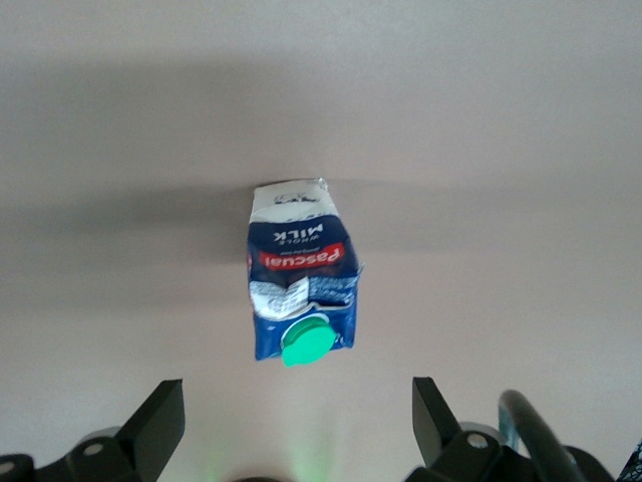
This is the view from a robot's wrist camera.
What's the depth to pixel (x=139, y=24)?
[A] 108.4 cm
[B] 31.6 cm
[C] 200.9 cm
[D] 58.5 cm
[B] 31.6 cm
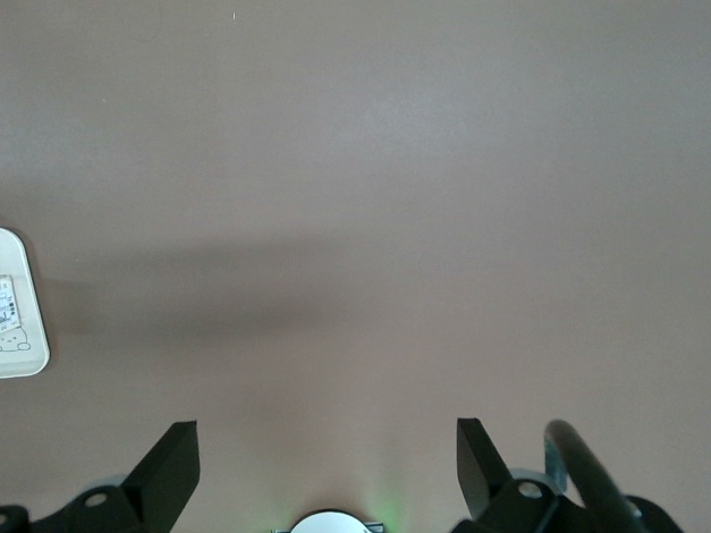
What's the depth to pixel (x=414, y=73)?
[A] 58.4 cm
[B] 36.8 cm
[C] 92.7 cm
[A] 58.4 cm
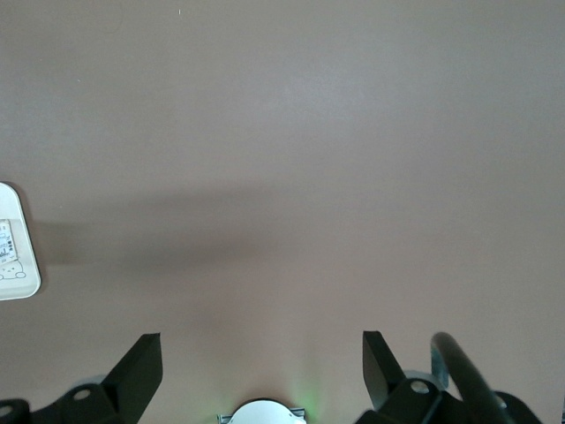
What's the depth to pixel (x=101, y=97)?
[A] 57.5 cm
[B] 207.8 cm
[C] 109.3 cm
[A] 57.5 cm
